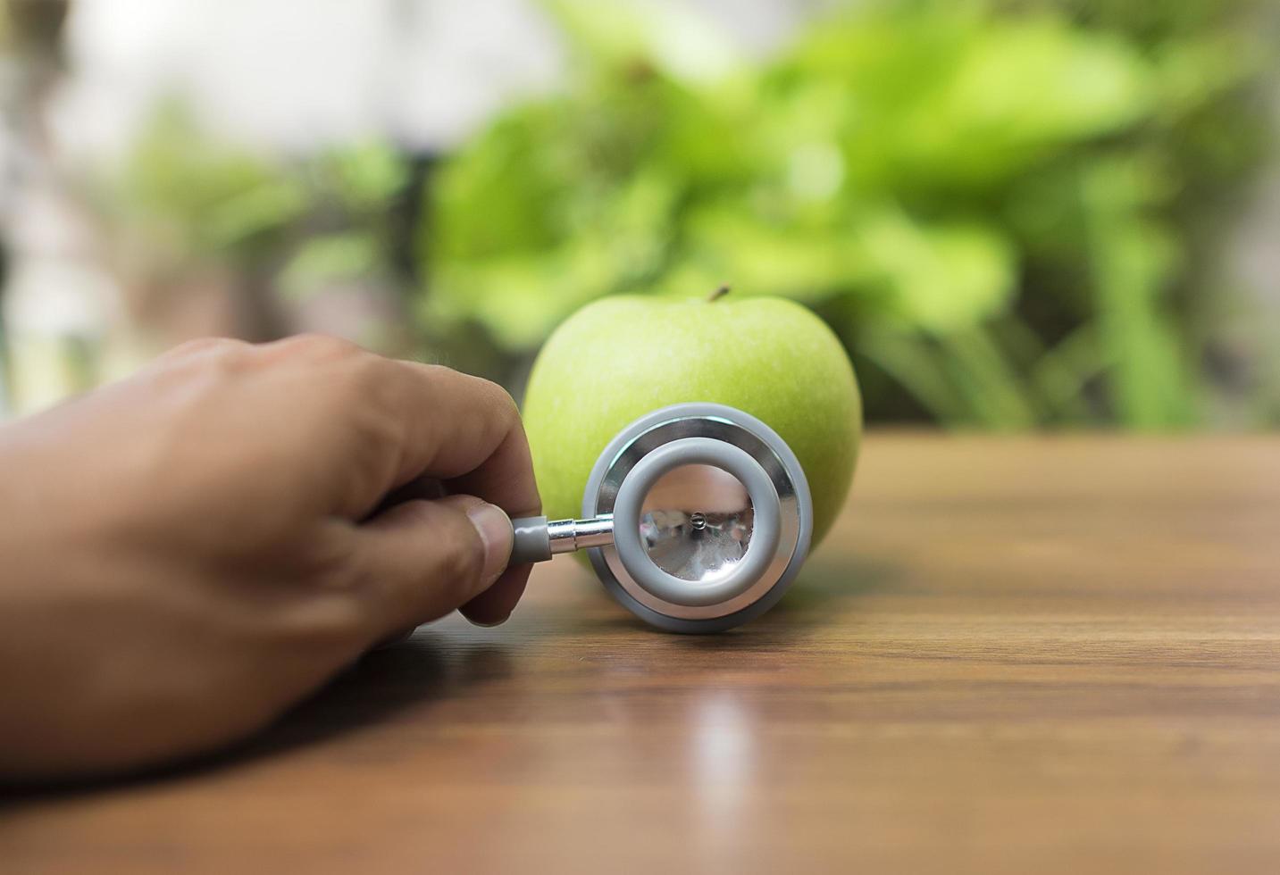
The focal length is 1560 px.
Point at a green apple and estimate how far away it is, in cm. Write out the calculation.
Position in the image: (692, 367)
Opposite edges: (529, 385), (857, 385)
Apparent size = 857 - 529 = 328 px
Actual size ≈ 7.3 cm
Distance = focal length · actual size / apparent size = 1560 · 7.3 / 328 = 34.7 cm
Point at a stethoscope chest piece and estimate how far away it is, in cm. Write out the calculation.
Position in the image: (689, 518)
Opposite edges: (514, 544), (809, 500)
Apparent size = √((809 - 514)² + (544 - 500)²) = 298 px
Actual size ≈ 6.0 cm
Distance = focal length · actual size / apparent size = 1560 · 6.0 / 298 = 31.4 cm
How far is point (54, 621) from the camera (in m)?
0.24
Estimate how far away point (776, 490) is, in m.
0.31
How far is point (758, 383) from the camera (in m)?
0.34
